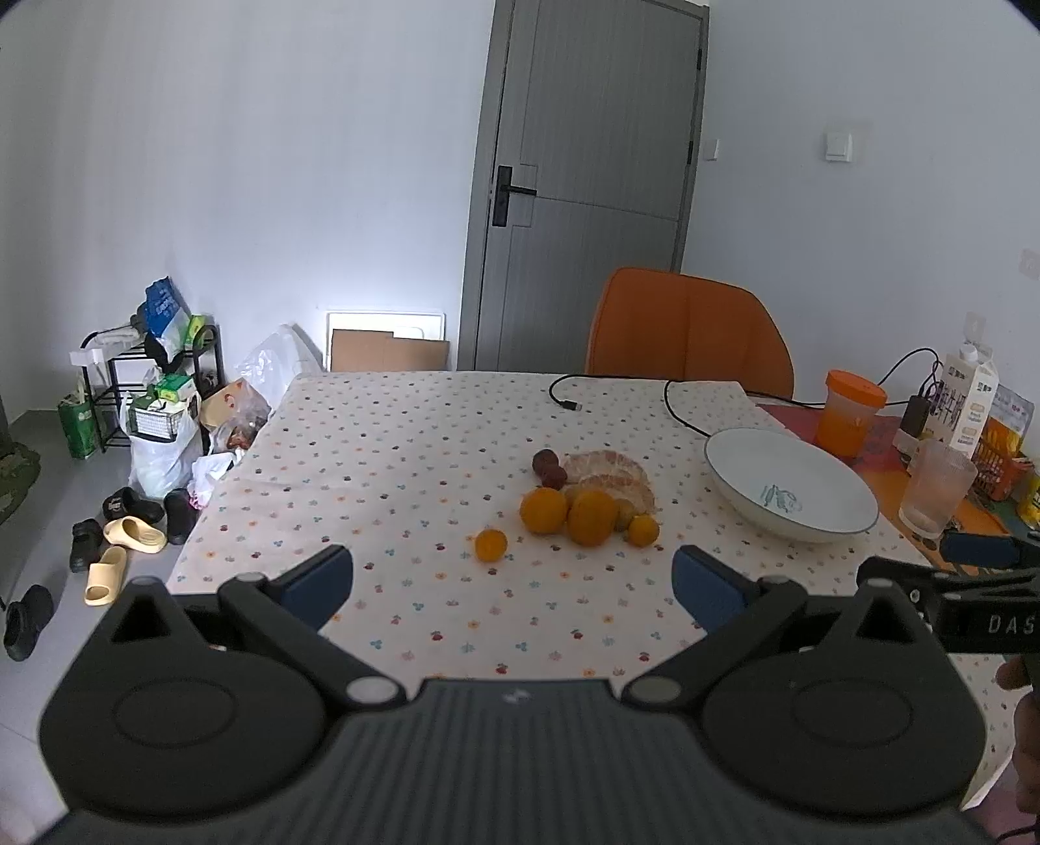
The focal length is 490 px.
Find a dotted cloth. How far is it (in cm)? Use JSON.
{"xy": [395, 467], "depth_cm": 45.1}
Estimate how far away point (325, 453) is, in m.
0.455
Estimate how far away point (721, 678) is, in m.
0.061
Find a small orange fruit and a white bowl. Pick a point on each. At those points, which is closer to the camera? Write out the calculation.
Small orange fruit: pixel (543, 509), depth ≈ 37.4 cm
White bowl: pixel (781, 482), depth ≈ 48.7 cm
Depths: 37.4 < 48.7
Answer: small orange fruit
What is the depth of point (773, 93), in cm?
112.9
